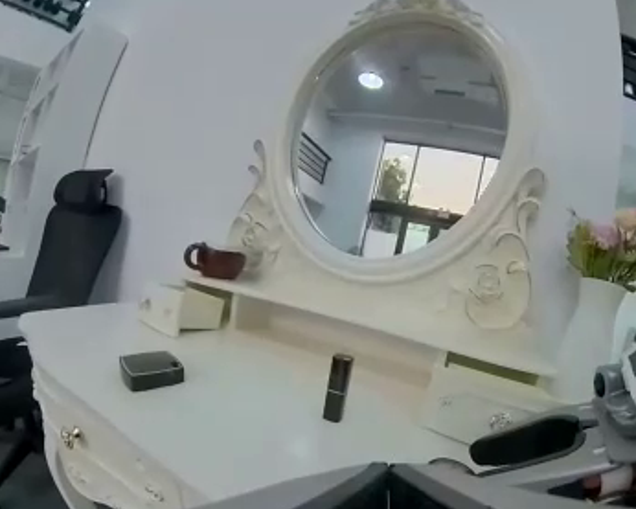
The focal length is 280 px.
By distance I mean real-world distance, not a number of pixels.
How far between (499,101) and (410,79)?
201mm

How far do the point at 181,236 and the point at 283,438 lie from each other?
73.2cm

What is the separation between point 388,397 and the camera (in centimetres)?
33.5

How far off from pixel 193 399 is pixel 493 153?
0.64 m

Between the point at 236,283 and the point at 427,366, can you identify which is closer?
the point at 427,366

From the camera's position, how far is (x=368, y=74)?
0.63 meters

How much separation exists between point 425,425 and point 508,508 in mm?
264

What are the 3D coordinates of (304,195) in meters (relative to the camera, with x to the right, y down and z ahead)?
(-0.034, -0.138, 0.680)

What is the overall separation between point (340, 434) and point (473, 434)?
146mm

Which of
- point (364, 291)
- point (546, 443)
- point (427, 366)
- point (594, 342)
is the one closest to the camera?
point (546, 443)

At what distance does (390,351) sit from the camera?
0.48 meters

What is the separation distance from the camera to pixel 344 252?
0.57m

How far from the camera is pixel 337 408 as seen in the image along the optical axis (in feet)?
0.86

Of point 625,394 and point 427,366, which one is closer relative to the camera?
point 625,394

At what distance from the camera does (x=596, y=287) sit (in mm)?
287

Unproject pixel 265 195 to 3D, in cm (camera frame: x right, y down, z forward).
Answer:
(-12.0, -13.5, 66.1)

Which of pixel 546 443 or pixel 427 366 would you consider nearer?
pixel 546 443

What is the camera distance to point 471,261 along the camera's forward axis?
0.45 m

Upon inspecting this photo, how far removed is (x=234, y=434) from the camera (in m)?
0.22

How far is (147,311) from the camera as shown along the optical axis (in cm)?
48.6

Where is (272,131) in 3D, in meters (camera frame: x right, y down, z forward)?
(-0.110, -0.288, 0.668)

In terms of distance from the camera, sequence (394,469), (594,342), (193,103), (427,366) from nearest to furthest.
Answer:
(394,469) < (594,342) < (427,366) < (193,103)

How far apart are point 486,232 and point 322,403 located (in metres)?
0.39
